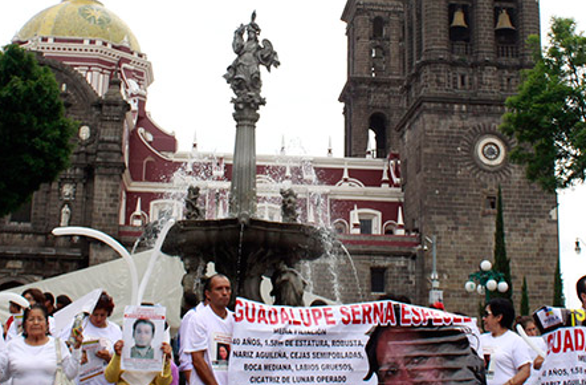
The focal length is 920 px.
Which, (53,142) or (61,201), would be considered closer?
(53,142)

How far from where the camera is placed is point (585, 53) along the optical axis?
2805cm

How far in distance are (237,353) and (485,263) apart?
63.9 ft

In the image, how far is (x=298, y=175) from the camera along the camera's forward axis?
4475cm

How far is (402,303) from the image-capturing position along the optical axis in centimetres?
730

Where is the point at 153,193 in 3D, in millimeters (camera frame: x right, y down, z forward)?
(-6478, -4, 43408)

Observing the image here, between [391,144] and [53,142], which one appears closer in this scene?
[53,142]

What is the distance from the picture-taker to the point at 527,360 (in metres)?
7.11

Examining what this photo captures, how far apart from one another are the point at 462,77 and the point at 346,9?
65.0ft

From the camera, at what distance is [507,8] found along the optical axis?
39493mm

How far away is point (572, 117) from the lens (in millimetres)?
28106

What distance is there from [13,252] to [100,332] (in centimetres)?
3023

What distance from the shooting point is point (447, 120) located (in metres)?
38.0

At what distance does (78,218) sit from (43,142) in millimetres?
10565

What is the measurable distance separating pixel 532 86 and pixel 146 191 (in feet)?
68.4

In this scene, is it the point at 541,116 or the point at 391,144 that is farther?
the point at 391,144

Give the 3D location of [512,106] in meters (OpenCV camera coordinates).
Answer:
(7.07, -2.74, 29.18)

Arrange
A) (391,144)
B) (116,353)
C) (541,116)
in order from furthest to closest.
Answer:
(391,144), (541,116), (116,353)

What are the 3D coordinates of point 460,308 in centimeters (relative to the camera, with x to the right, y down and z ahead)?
(648, 446, 3566)

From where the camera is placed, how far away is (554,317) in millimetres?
7111

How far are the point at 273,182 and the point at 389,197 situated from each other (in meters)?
5.42

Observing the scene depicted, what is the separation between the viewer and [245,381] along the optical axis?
667 cm

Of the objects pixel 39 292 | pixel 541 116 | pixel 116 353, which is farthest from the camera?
pixel 541 116
